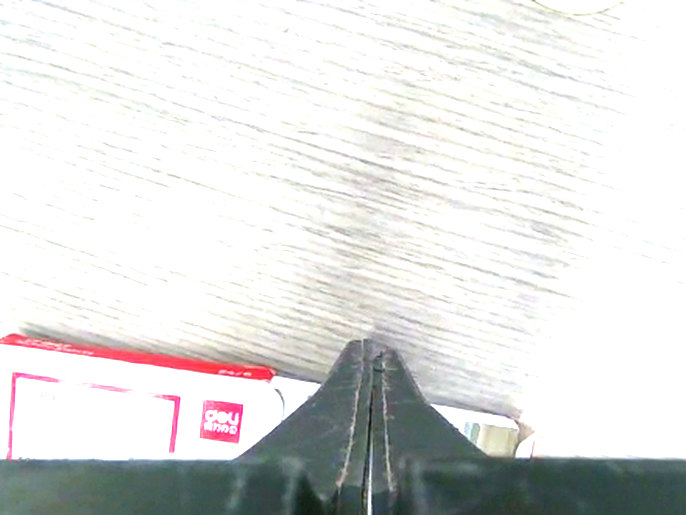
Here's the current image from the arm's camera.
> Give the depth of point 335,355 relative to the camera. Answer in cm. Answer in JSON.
{"estimate_cm": 15.5}
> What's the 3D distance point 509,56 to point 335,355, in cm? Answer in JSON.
{"estimate_cm": 8.5}
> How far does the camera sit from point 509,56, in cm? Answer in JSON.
{"estimate_cm": 14.8}
